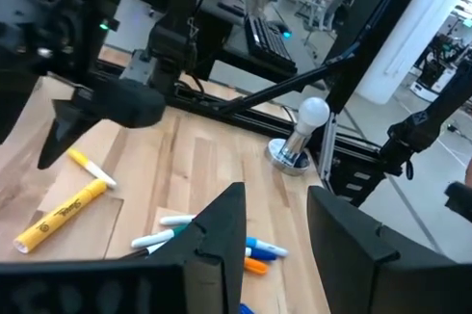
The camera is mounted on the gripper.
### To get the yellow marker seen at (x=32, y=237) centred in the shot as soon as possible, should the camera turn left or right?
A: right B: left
B

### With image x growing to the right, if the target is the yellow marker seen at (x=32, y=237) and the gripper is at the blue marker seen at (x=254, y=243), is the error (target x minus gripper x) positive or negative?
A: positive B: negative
B

